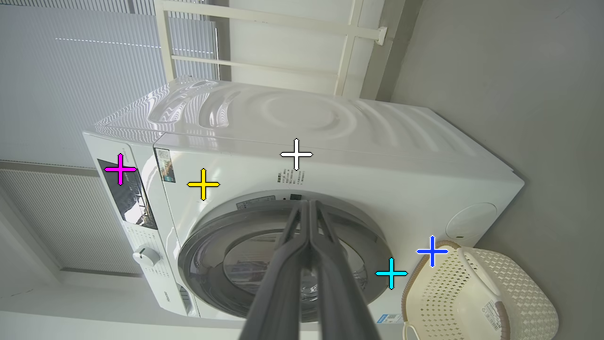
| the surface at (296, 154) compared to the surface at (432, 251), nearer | the surface at (296, 154) |
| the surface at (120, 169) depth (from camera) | 37.6 centimeters |
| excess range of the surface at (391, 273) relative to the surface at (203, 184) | 11.3 centimeters |
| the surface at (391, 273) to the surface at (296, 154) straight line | 34.1 centimeters |
